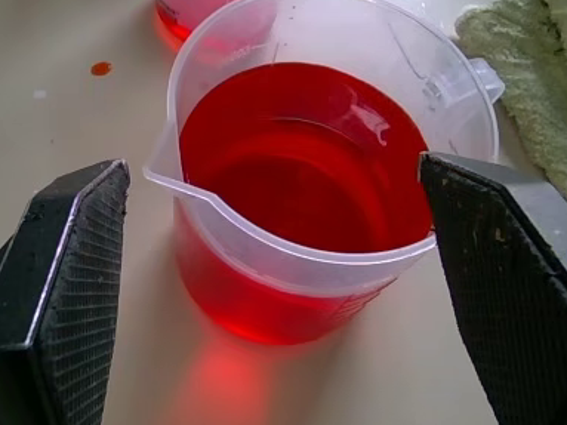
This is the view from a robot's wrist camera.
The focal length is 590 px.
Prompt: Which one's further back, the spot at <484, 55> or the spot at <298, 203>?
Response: the spot at <484, 55>

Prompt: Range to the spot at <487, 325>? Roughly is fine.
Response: 84 millimetres

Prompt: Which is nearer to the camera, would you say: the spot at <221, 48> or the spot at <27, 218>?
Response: the spot at <27, 218>

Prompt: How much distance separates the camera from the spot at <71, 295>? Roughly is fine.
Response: 68 millimetres

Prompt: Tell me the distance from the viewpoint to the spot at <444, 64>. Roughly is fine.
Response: 190 millimetres

